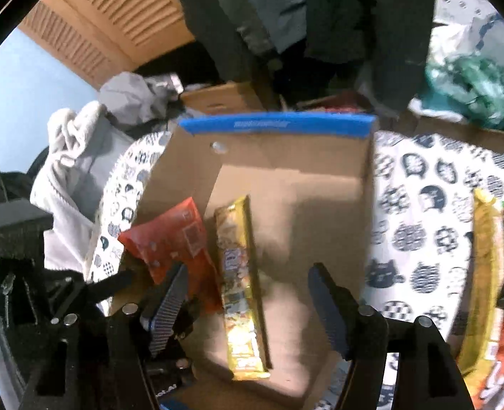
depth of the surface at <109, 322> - 6.1 cm
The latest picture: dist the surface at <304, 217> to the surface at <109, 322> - 23.4 cm
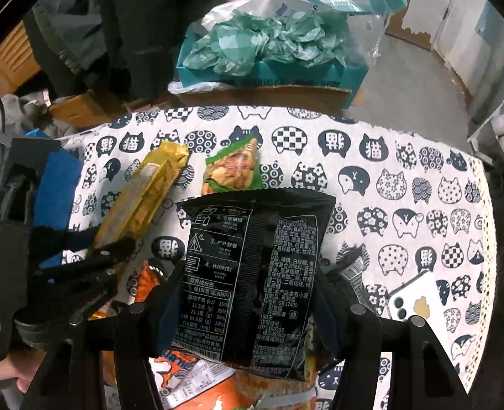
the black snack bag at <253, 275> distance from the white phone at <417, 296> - 22.0 cm
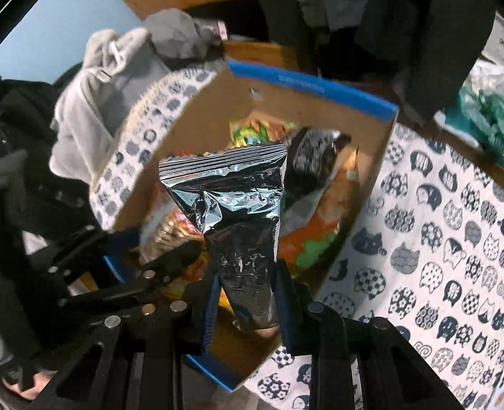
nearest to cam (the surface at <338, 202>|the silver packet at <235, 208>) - the silver packet at <235, 208>
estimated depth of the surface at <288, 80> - 22.6 cm
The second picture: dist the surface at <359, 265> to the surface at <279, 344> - 13.2 cm
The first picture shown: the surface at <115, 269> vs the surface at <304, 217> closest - the surface at <304, 217>
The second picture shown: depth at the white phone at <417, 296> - 18.2 cm
